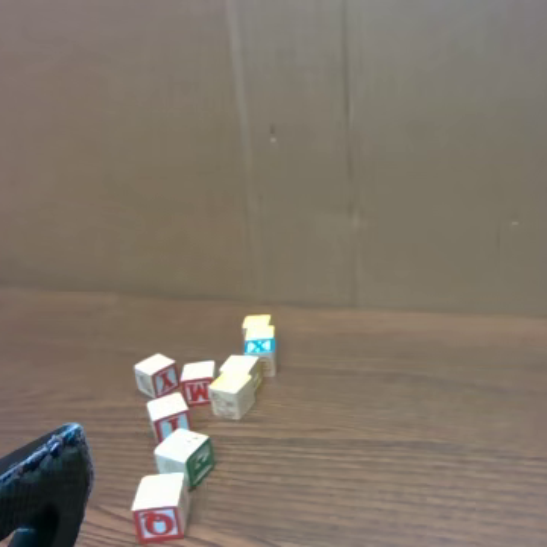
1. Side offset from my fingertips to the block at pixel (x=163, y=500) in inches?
Left 4.3 in.
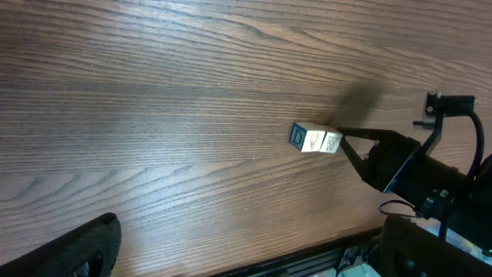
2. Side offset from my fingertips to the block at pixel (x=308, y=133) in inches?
Right 3.0 in.
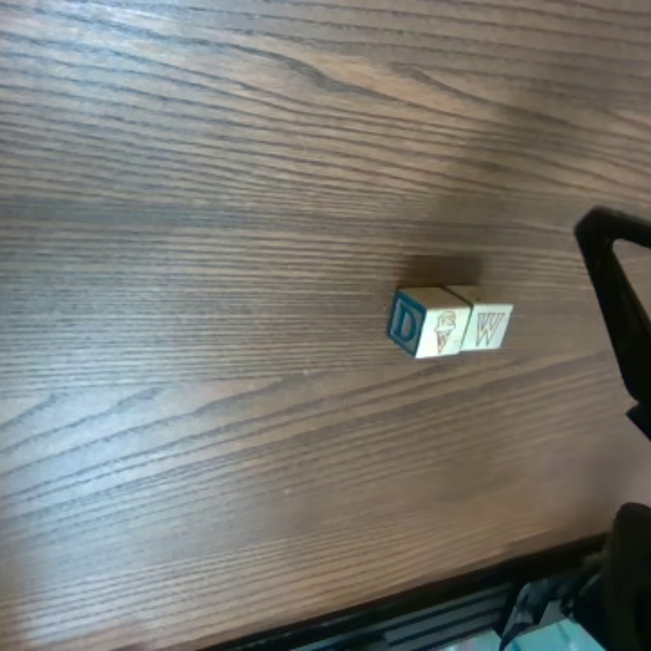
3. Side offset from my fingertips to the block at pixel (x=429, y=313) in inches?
Right 2.9 in.
